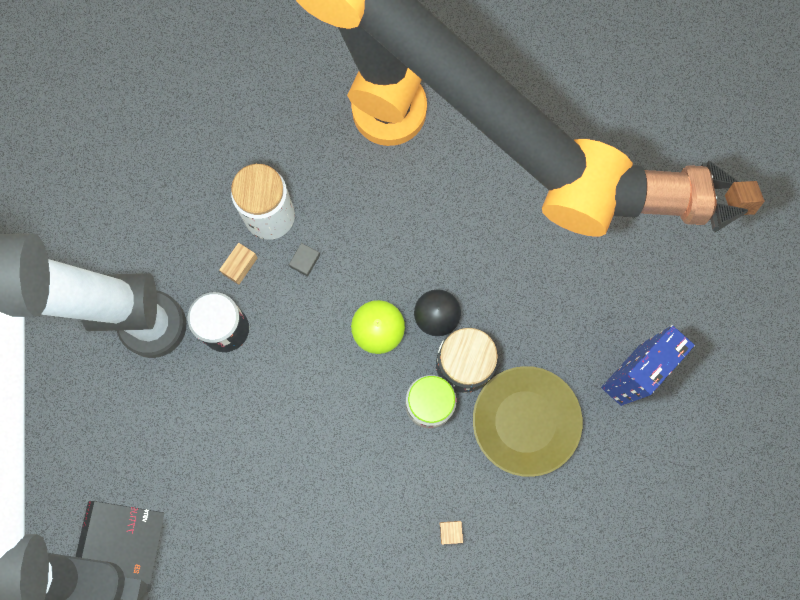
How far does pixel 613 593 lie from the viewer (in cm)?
143.8

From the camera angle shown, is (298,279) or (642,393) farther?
(298,279)

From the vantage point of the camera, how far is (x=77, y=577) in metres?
1.08

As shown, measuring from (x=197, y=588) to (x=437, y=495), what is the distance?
37.9cm

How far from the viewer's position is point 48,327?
150.9 cm

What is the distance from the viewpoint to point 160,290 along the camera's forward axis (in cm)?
152.1

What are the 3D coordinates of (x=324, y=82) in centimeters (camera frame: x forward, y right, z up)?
(158.8, -12.3, 35.4)

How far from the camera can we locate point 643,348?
1.41 m

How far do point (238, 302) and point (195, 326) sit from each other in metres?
0.13

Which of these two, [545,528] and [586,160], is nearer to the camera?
[586,160]

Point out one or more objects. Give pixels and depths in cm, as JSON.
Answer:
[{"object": "jar", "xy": [430, 401], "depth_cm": 139.4}, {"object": "box", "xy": [648, 366], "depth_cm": 132.1}]

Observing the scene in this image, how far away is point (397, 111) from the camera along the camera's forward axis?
142.3 centimetres

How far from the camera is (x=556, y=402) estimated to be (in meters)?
1.48

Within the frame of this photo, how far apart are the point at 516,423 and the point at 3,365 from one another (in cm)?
81.1

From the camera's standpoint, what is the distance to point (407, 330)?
59.49 inches

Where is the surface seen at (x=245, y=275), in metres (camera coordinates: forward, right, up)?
(1.526, -0.242, 0.038)

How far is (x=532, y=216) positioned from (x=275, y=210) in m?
0.41
